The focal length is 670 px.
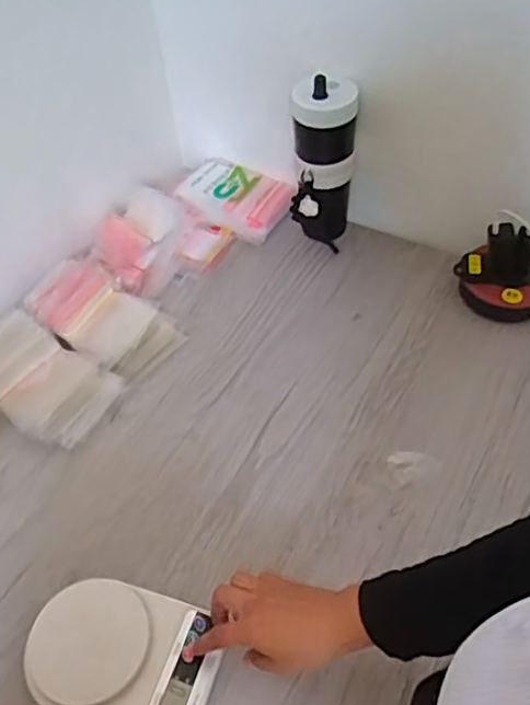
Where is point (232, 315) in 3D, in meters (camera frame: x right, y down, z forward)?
(-0.046, -0.052, 0.951)

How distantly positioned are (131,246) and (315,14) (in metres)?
0.402

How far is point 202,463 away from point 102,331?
0.737 ft

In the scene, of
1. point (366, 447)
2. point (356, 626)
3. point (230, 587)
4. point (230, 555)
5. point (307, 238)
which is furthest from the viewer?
point (307, 238)

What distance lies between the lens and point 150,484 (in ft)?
2.635

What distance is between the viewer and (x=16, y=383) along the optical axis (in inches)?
33.01

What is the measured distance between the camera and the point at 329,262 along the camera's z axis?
1007 millimetres

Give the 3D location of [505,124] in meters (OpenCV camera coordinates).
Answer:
(0.301, -0.286, 0.834)

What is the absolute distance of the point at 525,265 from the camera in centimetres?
88.6

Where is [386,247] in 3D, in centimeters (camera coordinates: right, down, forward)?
(19.0, -16.5, 105.1)

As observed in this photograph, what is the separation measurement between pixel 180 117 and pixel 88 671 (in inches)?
32.78

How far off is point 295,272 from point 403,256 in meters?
0.177

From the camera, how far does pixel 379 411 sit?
2.714 ft

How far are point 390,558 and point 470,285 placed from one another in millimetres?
396

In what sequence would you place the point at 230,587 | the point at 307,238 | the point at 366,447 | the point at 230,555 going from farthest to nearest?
the point at 307,238, the point at 366,447, the point at 230,555, the point at 230,587

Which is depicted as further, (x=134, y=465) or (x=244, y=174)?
(x=244, y=174)

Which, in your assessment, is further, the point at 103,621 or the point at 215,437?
the point at 215,437

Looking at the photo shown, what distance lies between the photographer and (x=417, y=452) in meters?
0.782

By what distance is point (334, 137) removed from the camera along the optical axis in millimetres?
906

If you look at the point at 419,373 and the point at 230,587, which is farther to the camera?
the point at 419,373

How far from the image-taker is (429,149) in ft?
2.965

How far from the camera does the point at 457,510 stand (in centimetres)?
75.3

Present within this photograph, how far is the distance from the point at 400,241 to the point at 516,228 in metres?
0.212
